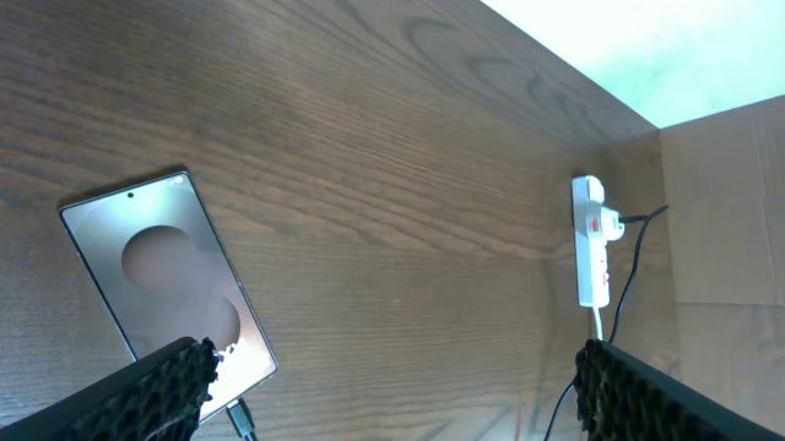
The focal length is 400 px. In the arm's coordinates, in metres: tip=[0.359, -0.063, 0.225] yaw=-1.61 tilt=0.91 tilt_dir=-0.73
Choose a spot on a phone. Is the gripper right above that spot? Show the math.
Phone: pixel (140, 228)
Going straight down, the gripper lands at: (180, 320)
Error right in the image ≈ -0.030 m
Error up in the image ≈ 0.058 m
Image right, in the arm's axes = (cos(yaw), sin(yaw)) = (cos(-1.61), sin(-1.61)) = (-0.039, -0.999)
Image up, in the arm's axes = (-sin(yaw), cos(yaw)) = (0.999, -0.039)
Move = error right × image right + error up × image up = -0.030 × (-0.039, -0.999) + 0.058 × (0.999, -0.039) = (0.059, 0.028) m
New position = tip + move = (0.359, -0.063) + (0.059, 0.028) = (0.418, -0.035) m
Length of the move = √(0.059² + 0.028²) = 0.065 m
Lined up (within 0.02 m)? 0.065 ≥ 0.02, so no
